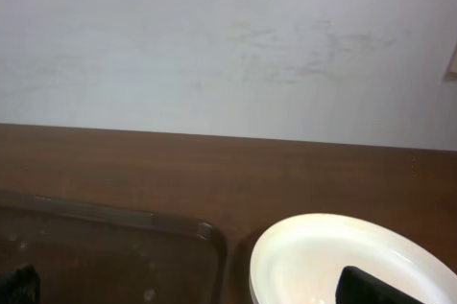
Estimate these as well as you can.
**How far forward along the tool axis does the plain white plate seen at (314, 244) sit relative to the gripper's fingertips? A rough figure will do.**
205 mm.

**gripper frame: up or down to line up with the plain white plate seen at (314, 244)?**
Down.

